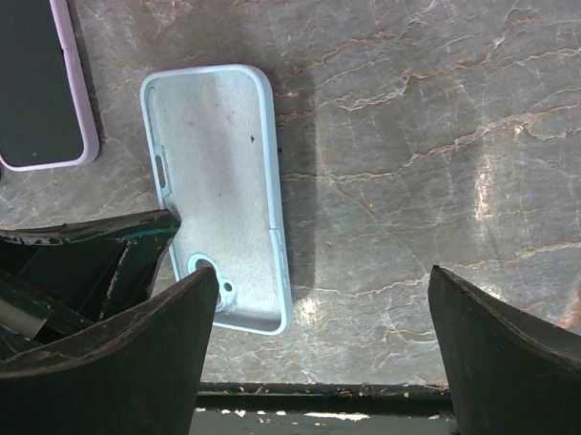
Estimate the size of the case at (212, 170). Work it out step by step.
Real span ~ 16.2 cm
Edges: (203, 67), (228, 327)
Span in the image = sqrt((228 - 203)**2 + (327 - 67)**2) = 261 px
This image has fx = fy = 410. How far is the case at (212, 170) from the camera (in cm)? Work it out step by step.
Distance = focal length * real span / span in the image = 410 * 16.2 / 261 = 25.4 cm
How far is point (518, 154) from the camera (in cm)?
21.5
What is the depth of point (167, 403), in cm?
10.3
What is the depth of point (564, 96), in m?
0.204
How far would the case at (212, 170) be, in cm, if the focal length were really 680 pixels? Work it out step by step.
Distance = focal length * real span / span in the image = 680 * 16.2 / 261 = 42.2 cm
